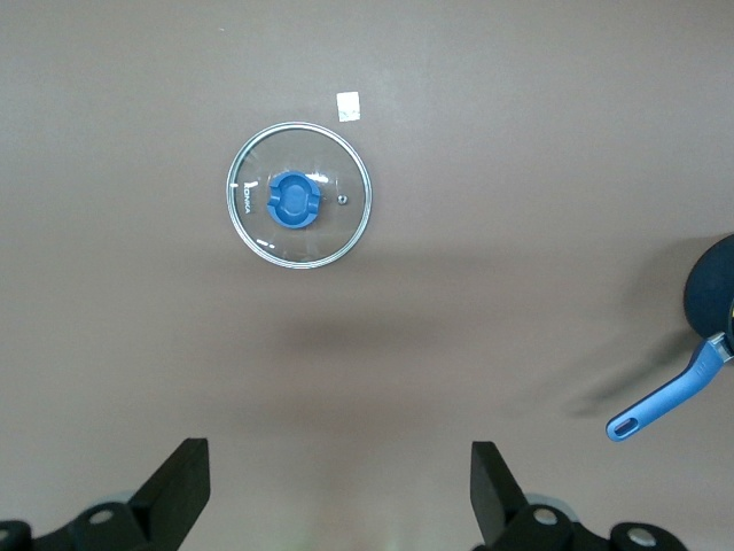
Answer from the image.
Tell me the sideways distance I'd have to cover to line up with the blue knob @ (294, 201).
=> It comes to 7.8 cm left.
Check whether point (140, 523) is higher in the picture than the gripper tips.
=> No.
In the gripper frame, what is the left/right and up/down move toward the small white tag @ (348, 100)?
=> Shift 1.6 cm left and 23.6 cm up.
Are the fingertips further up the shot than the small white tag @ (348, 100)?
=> No.
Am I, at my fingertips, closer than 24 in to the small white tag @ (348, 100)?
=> yes
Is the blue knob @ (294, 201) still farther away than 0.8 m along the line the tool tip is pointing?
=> no
